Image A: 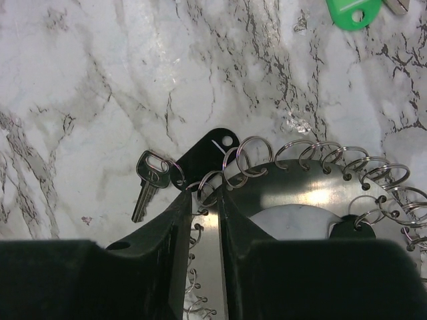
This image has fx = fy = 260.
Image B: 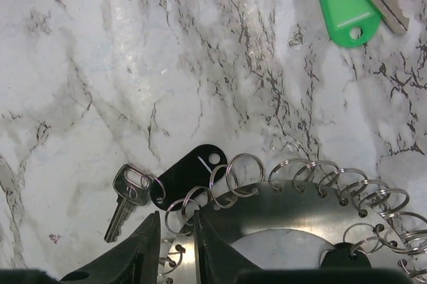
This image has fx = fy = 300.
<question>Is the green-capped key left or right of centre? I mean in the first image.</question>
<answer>right</answer>
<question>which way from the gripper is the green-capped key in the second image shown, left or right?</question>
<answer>right</answer>
